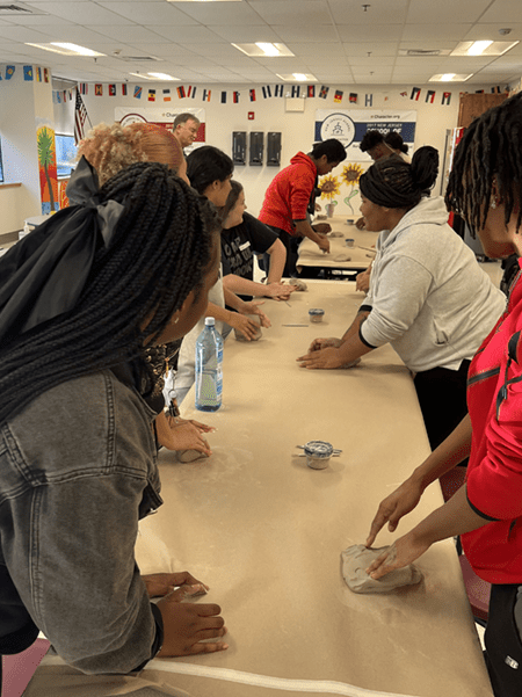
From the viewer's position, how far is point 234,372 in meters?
2.16

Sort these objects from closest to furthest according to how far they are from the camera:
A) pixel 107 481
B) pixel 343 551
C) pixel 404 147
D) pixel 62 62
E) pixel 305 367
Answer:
pixel 107 481 < pixel 343 551 < pixel 305 367 < pixel 404 147 < pixel 62 62

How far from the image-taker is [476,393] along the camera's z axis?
114 cm

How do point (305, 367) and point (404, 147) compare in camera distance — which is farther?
point (404, 147)

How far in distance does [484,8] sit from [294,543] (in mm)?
5641

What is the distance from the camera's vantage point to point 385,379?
218cm

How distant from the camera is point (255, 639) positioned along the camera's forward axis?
99 centimetres

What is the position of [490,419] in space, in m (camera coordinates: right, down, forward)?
(0.36, 0.11, 1.05)

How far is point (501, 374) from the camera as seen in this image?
1.01m

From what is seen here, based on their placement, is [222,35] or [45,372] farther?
[222,35]

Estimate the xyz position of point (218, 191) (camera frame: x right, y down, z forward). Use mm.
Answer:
(-176, -647, 2748)

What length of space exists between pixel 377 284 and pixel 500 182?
1.16 metres

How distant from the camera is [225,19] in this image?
606cm

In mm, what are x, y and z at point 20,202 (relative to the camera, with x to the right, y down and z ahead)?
(-4019, -2438, 11019)

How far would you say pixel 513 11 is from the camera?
18.4 ft

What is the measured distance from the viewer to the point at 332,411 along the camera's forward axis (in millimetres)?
1872

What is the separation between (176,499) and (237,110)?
12.6 m

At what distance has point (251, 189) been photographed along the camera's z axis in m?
13.2

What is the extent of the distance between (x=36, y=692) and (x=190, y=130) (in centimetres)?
441

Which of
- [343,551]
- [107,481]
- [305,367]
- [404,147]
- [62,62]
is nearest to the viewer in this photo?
[107,481]

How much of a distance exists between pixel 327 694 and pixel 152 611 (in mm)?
263

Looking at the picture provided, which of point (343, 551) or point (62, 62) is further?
point (62, 62)

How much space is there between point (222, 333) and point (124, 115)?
11966 millimetres
